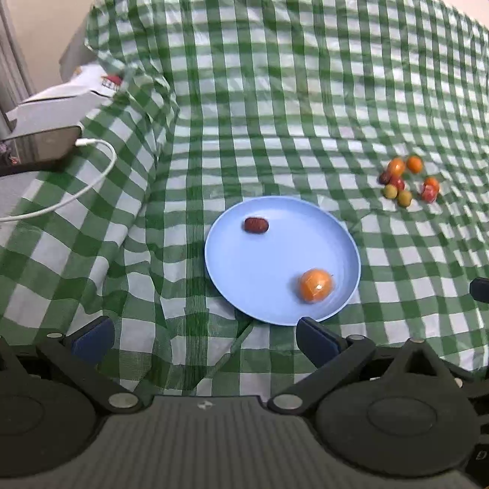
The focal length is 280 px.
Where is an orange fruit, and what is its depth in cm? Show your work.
Position in the image: (316, 284)
Edges: (314, 268), (317, 301)
Size in pixels = √((317 - 314)² + (301 - 268)²) = 33 px
Actual size ≈ 3.7 cm
Depth = focal length · actual size / size in pixels = 280 · 3.7 / 33 = 31.4 cm
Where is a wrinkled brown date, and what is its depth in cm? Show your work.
Position in the image: (254, 225)
Edges: (243, 225), (268, 225)
Size in pixels = 268 - 243 = 25 px
Actual size ≈ 3.4 cm
Depth = focal length · actual size / size in pixels = 280 · 3.4 / 25 = 38.1 cm
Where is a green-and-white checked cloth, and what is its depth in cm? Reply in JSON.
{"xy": [239, 100], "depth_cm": 54.0}
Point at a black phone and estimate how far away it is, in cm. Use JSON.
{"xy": [43, 150], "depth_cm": 26.0}
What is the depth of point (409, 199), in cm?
38.4
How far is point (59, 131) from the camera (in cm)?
28.3
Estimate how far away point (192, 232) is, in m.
0.383
